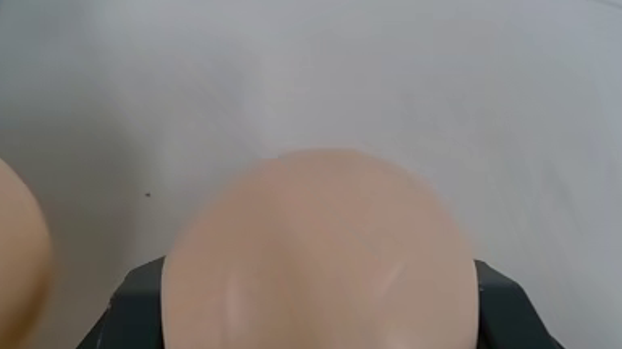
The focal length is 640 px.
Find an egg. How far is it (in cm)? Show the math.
Pixel: (319, 296)
Edge pixels: (163, 335), (475, 335)
Apparent size = 475 - 163 = 312 px
True size: about 3.3 cm
Distance = focal length * true size / apparent size = 640 * 3.3 / 312 = 6.8 cm
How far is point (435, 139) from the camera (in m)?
0.137
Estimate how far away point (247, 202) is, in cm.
7.2
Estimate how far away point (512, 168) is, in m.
0.136
